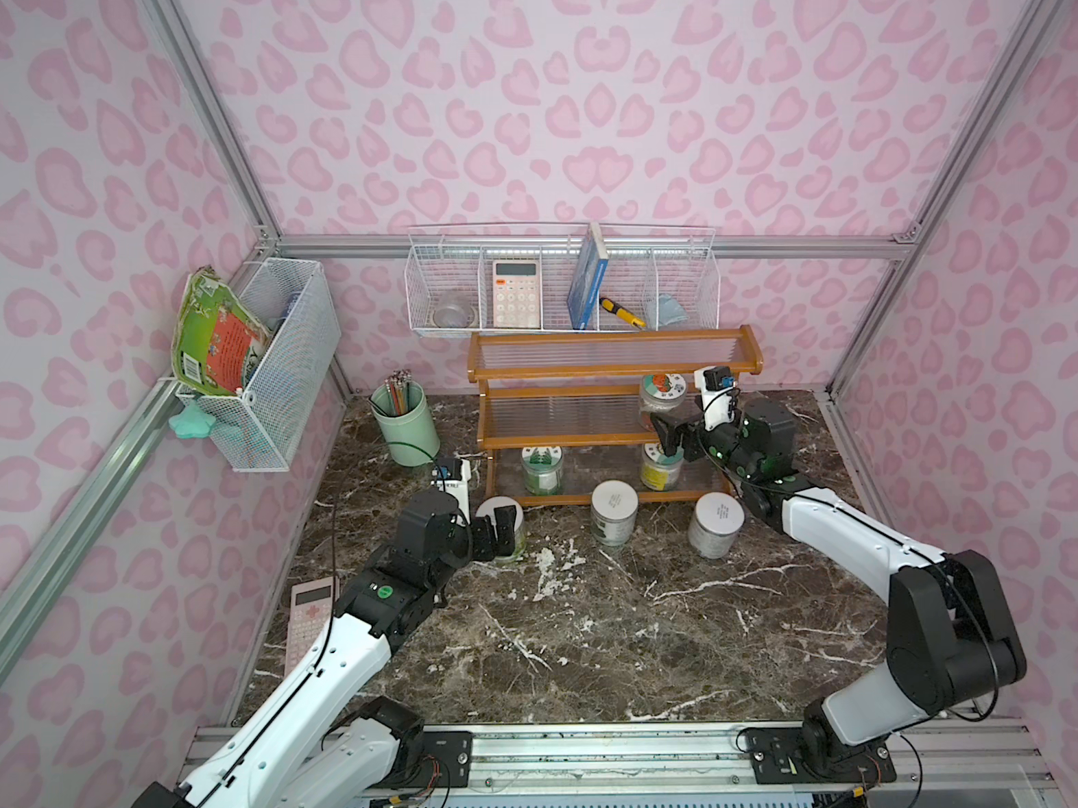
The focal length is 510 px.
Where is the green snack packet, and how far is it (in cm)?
(218, 338), 75.2 cm
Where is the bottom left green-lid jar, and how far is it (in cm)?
(542, 465), 97.2 cm
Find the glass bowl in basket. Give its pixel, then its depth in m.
(447, 315), 0.980 m
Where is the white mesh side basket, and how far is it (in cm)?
(257, 427), 74.0 cm
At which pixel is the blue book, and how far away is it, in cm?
(585, 285), 90.5 cm
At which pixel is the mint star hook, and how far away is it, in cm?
(193, 423), 63.7 cm
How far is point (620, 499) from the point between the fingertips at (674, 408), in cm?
19.1
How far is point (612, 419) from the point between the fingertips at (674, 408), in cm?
26.9
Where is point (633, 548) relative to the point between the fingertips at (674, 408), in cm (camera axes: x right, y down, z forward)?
-5.7, 26.1, 9.8
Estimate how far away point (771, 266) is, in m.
1.028
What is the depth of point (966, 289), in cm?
87.9
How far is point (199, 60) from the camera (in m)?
0.745
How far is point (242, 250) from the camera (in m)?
0.897
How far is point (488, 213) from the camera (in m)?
0.950
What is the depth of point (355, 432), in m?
1.163
